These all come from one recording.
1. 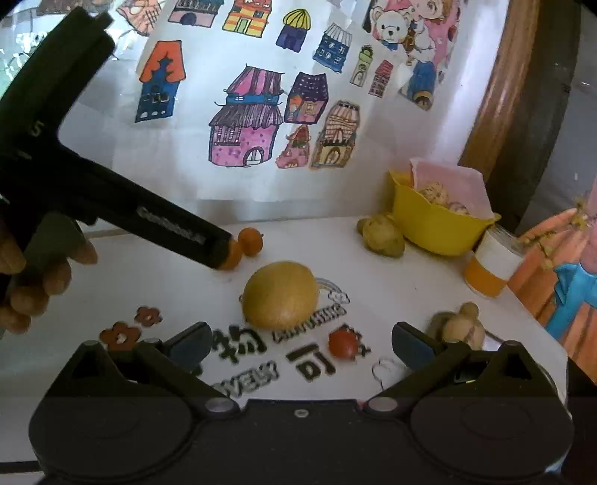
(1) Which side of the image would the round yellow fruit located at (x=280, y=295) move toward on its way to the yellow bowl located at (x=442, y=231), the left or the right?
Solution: Right
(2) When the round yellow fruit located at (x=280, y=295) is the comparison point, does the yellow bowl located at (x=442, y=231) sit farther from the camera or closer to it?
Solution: Farther
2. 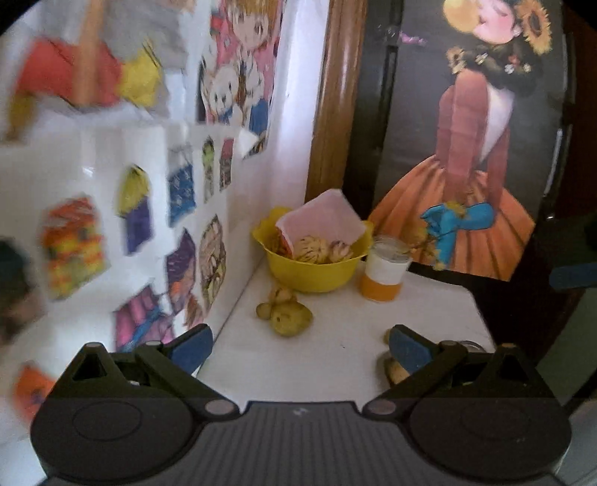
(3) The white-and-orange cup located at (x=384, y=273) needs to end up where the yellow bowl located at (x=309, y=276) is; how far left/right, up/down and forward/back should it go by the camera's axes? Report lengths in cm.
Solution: 13.3 cm to the left / 0.5 cm down / 1.8 cm back
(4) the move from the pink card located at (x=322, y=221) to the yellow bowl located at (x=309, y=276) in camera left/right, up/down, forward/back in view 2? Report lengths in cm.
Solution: 2.4 cm to the left / 9.6 cm down / 2.9 cm back
